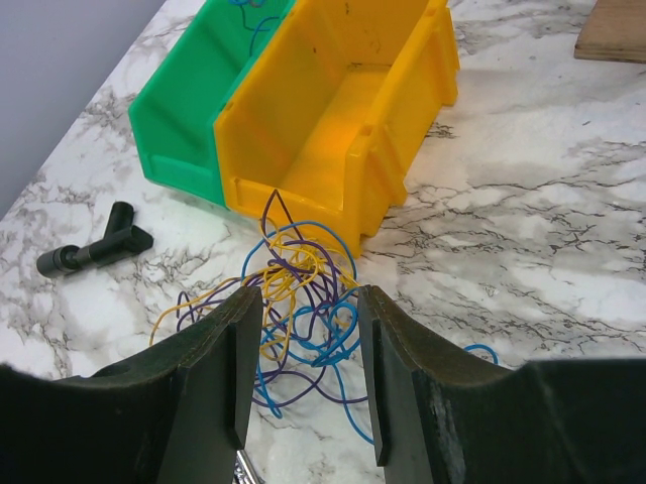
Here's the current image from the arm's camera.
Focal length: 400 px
When the spot at pixel (428, 202) and the spot at pixel (64, 110) are compared by distance to the camera, the closer is the spot at pixel (428, 202).
When the spot at pixel (348, 377) and the spot at pixel (541, 378) are compared by distance to the camera, the closer is the spot at pixel (541, 378).
When the spot at pixel (243, 218) and the spot at pixel (118, 158) are compared by distance to the camera, the closer is the spot at pixel (243, 218).
